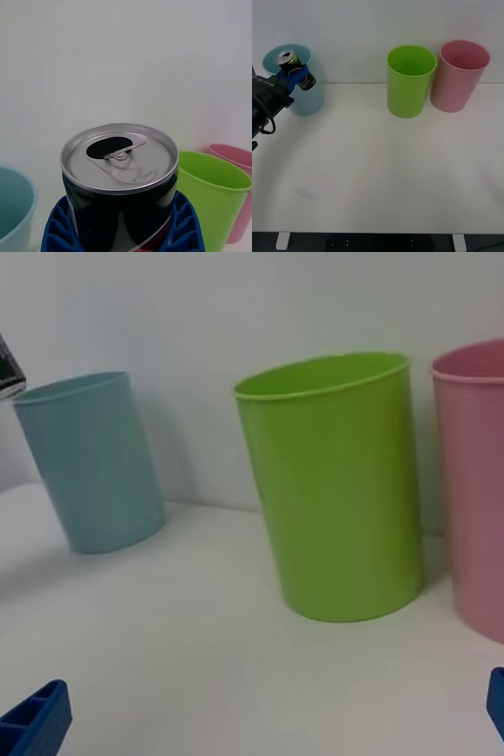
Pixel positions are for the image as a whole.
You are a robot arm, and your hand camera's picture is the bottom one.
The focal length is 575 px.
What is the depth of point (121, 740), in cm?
44.3
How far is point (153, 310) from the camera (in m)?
0.71
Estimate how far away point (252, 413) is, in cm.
45.8
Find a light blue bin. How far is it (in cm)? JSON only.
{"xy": [93, 458], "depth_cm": 70.5}
